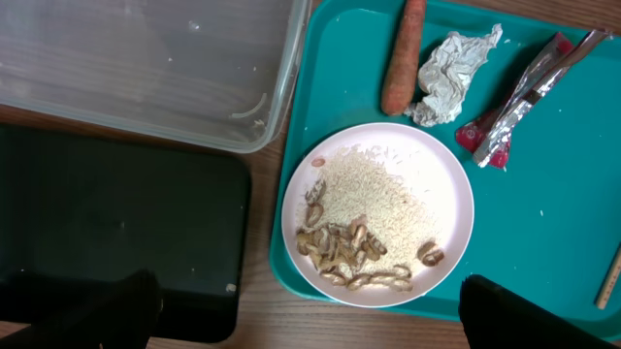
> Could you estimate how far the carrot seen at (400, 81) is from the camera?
Estimated at 0.274 metres.
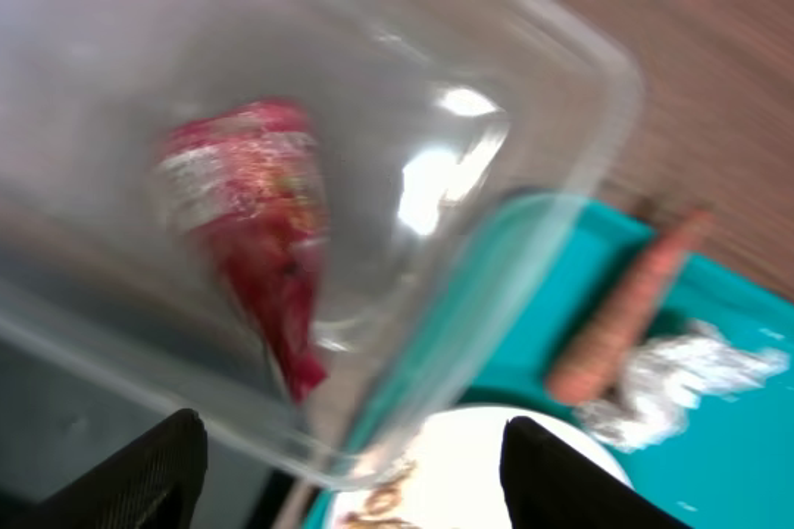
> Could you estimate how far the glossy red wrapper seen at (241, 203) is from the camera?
Estimated at 0.212 metres.
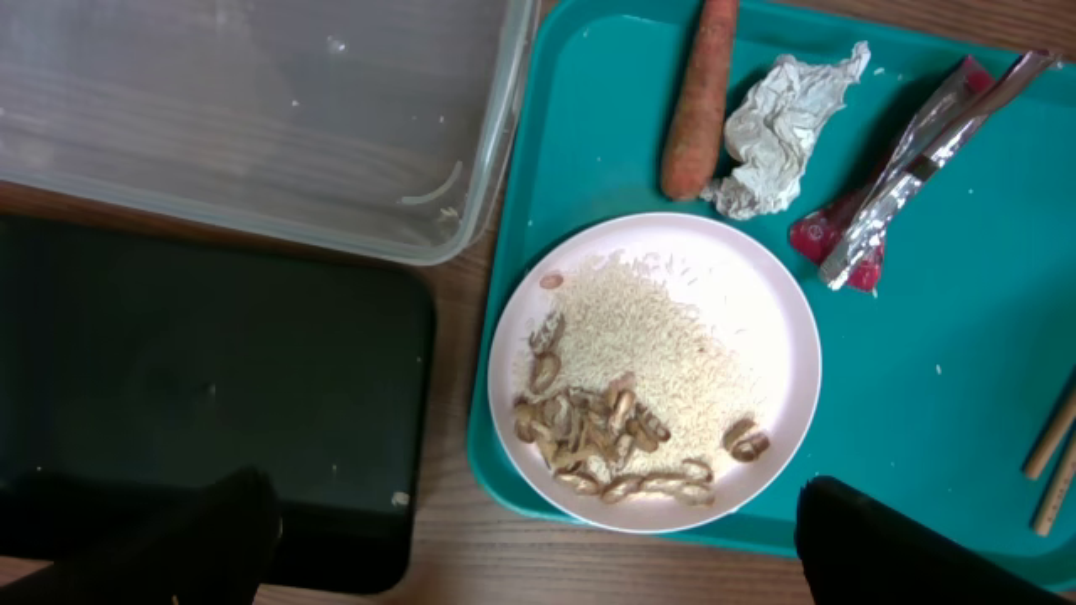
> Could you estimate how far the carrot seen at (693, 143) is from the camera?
Estimated at 0.274 metres.
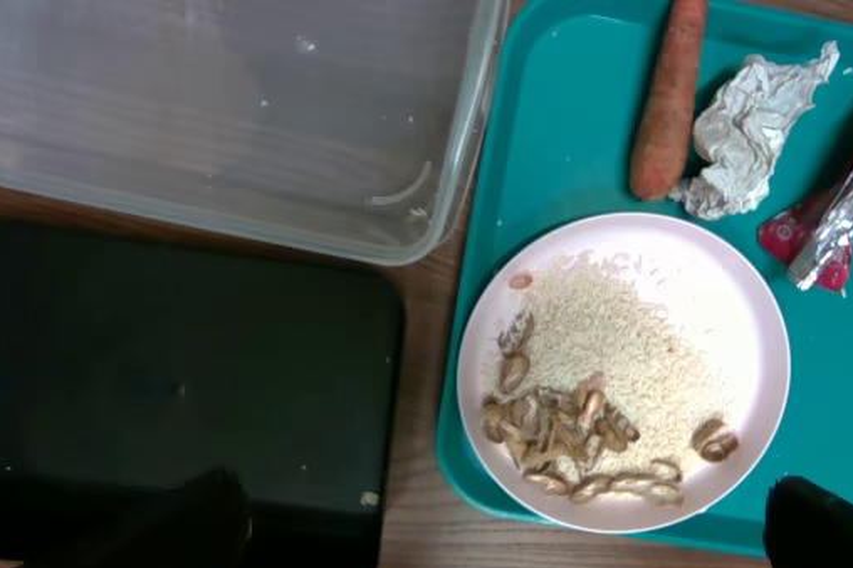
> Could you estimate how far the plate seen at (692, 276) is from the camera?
Estimated at 0.307 metres.
